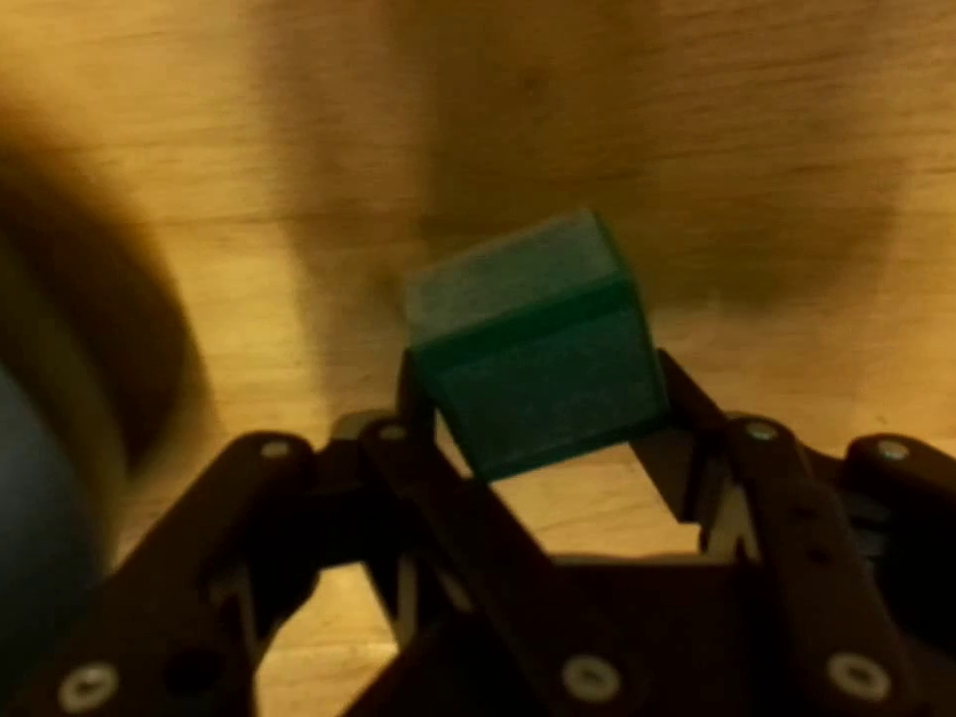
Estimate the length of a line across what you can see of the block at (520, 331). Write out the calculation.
Actual size: about 4.5 cm
Opposite edges: (492, 241), (561, 460)
Size in the image = sqrt((561 - 492)^2 + (460 - 241)^2) = 230 px
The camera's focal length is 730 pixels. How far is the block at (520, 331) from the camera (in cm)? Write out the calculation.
Depth = focal length * actual size / size in the image = 730 * 4.5 / 230 = 14.3 cm
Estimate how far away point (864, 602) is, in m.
0.076
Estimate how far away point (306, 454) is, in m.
0.118
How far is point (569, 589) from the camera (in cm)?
7.8
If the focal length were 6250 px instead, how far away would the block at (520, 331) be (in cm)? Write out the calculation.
Depth = focal length * actual size / size in the image = 6250 * 4.5 / 230 = 122.3 cm
